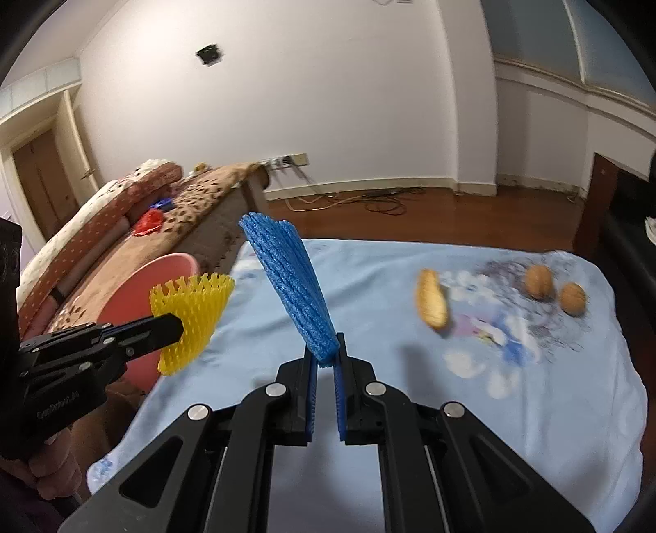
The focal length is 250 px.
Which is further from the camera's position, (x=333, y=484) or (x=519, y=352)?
(x=519, y=352)

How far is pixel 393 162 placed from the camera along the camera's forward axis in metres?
1.52

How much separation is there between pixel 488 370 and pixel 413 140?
5.246 feet

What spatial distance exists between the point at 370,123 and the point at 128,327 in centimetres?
165.8

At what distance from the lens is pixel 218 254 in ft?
2.47

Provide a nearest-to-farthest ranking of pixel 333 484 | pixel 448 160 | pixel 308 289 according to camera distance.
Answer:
1. pixel 308 289
2. pixel 333 484
3. pixel 448 160

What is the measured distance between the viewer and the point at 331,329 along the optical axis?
0.351 feet

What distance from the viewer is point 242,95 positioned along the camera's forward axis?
1.33 meters

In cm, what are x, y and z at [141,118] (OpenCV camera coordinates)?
(-164.0, -141.8, 144.6)

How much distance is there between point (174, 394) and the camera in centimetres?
21.2

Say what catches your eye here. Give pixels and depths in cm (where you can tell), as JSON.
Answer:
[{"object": "blue foam net", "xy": [293, 287]}, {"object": "pale blue flowered cloth", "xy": [513, 410], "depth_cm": 14.1}, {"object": "brown patterned sofa", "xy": [135, 246], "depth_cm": 50.9}]

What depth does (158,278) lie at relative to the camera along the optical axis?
39.0 centimetres

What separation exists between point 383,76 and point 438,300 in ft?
5.07

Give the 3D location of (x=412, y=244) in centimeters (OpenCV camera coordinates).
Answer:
(10.8, -4.2, 30.1)

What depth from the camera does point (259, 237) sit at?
12.6cm

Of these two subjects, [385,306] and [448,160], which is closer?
[385,306]

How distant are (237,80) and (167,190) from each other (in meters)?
1.12

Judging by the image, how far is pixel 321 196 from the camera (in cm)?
173.0
